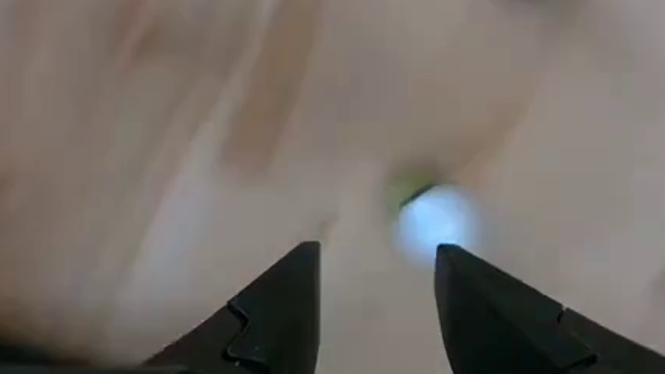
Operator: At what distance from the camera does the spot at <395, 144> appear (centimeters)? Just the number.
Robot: 17.5
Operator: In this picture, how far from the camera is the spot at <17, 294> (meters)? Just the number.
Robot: 0.173
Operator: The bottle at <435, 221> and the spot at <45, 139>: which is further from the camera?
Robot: bottle at <435, 221>
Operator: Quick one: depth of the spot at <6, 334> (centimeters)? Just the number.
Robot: 17.7
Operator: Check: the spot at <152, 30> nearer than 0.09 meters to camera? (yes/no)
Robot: no
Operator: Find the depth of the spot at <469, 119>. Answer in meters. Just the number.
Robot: 0.176
